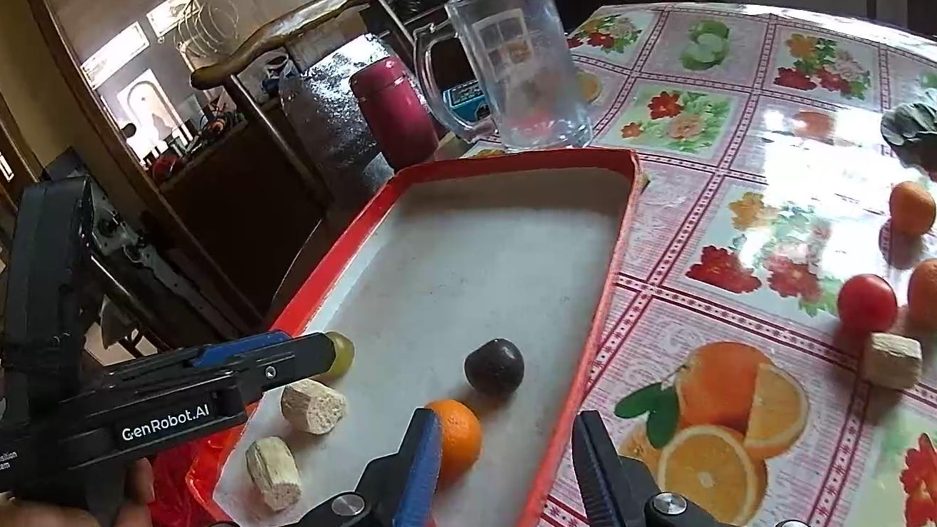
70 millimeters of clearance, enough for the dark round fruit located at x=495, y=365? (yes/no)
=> yes
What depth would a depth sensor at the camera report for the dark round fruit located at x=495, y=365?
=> about 200 millimeters
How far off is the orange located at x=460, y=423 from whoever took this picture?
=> about 176 millimeters
